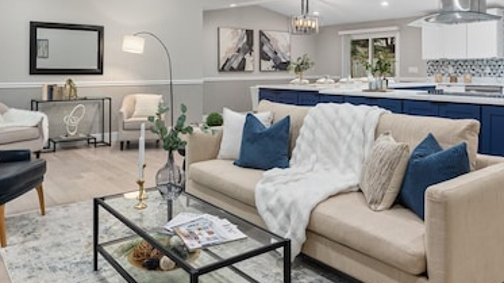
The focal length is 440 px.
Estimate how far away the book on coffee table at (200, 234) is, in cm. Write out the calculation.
Opposite edges: (164, 226), (246, 237)
Actual span ≈ 39.9 cm
Span in the image = √((246 − 164)² + (237 − 226)²) = 83 px
Depth = focal length × actual span / span in the image = 440 × 39.9 / 83 = 211.5 cm
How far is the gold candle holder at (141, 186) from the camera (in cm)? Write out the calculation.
Opposite edges: (141, 164), (141, 209)
Actual span ≈ 25.8 cm
Span in the image = 209 − 164 = 45 px
Depth = focal length × actual span / span in the image = 440 × 25.8 / 45 = 252.3 cm
